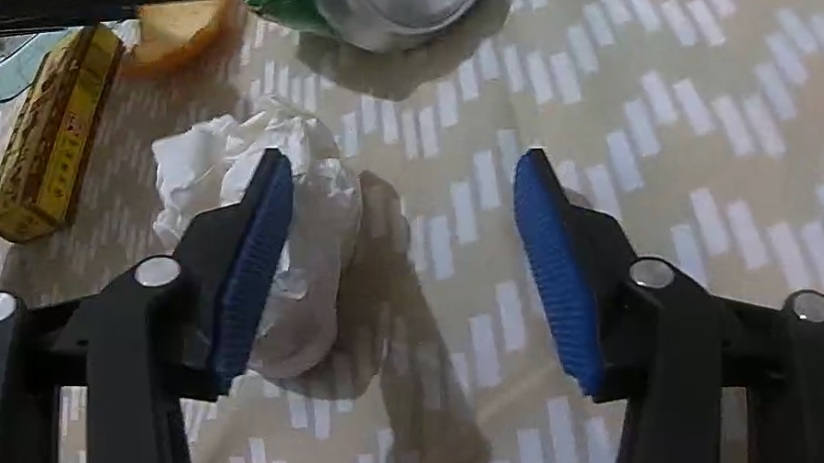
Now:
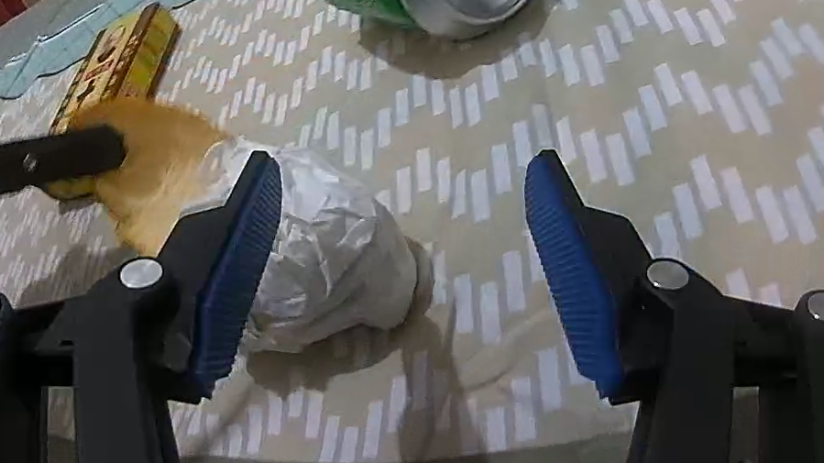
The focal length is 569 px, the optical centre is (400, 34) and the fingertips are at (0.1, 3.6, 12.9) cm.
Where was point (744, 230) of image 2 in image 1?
[758, 278]
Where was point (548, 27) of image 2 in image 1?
[511, 31]
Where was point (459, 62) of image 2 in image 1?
[412, 78]
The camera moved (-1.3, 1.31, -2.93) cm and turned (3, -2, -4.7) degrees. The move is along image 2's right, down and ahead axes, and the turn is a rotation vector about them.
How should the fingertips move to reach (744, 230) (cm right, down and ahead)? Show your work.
In image 1: (758, 278)
Lens distortion: too large to triangulate
Estimated depth ~ 11.7 cm
Right of the camera ~ 8.6 cm
Down from the camera ~ 4.9 cm
From the fingertips = (right, down, depth) - fingertips = (8.6, 4.9, 11.7) - (0.1, 3.6, 12.9) = (8.5, 1.3, -1.2) cm
Between the fingers? no
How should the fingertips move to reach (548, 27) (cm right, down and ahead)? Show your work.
In image 1: (511, 31)
Lens distortion: small
With the camera's turn undone = (511, 31) rotated by (-3, 2, 4.7) degrees = (531, 71)
Disparity in y = 71 - 27 = 44 px
Pixels from centre = 71 - 34 = 37 px
Depth = (focal length * move down - pixels from centre * move ahead) / disparity = (569 * 1.31 - 37 * (-2.93)) / 44 = (745.39 - (-108.41)) / 44 = 853.8 / 44 = 19.4 cm
Right of the camera ~ 5.2 cm
Down from the camera ~ -0.2 cm
From the fingertips = (right, down, depth) - fingertips = (5.2, -0.2, 19.4) - (0.1, 3.6, 12.9) = (5.1, -3.8, 6.5) cm
Between the fingers? no
